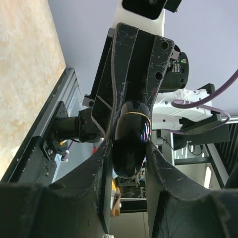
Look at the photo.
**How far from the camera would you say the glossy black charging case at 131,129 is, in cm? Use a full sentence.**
From the viewpoint of this photo, the glossy black charging case at 131,129 is 13 cm away.

